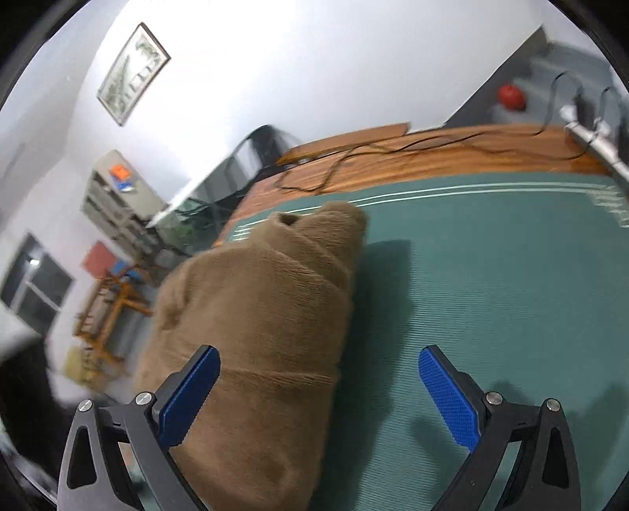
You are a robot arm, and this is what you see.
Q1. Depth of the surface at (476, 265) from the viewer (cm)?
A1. 20.7

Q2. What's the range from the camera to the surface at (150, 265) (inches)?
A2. 95.8

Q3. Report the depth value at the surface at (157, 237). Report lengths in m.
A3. 2.335

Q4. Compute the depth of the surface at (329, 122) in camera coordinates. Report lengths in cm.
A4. 155.9

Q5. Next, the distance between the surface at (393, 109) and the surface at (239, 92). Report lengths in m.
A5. 1.194

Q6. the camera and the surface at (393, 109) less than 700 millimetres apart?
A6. No

